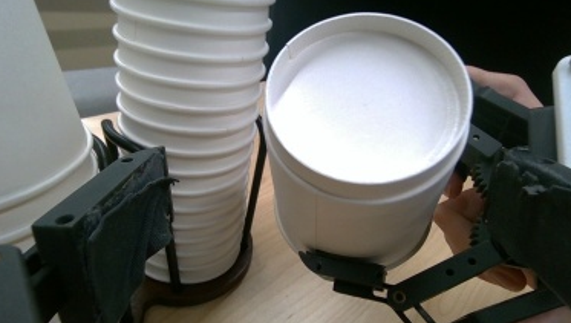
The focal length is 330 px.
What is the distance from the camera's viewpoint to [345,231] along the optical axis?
13.1cm

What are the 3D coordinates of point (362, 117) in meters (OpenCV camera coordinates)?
(0.028, -0.016, 0.121)

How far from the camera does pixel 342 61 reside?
128mm

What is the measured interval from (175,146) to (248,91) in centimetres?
5.2

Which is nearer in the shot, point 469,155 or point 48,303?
point 48,303

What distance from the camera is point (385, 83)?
12.3 centimetres

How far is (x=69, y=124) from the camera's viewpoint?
0.481ft

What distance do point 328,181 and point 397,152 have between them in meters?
0.027

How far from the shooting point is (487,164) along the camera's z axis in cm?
14.4

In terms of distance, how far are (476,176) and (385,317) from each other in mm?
163

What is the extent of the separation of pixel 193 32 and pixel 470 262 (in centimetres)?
16.2

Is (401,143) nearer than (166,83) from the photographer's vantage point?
Yes

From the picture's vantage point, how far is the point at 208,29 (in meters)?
0.160

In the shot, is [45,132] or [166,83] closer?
[45,132]

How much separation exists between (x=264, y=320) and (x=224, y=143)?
0.140 meters

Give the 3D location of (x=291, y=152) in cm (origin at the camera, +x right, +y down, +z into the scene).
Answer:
(0.2, -0.3, 11.3)

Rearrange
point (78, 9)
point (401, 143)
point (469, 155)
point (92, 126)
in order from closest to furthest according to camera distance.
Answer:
1. point (401, 143)
2. point (469, 155)
3. point (92, 126)
4. point (78, 9)

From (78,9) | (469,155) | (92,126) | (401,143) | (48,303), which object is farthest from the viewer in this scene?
(78,9)

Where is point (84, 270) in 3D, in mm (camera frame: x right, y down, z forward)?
(-37, 20, 63)

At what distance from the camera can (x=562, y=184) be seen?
6.9 cm

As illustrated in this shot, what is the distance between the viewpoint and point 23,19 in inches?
4.78

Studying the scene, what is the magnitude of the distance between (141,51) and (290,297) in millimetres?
207

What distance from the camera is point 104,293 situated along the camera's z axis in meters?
0.068
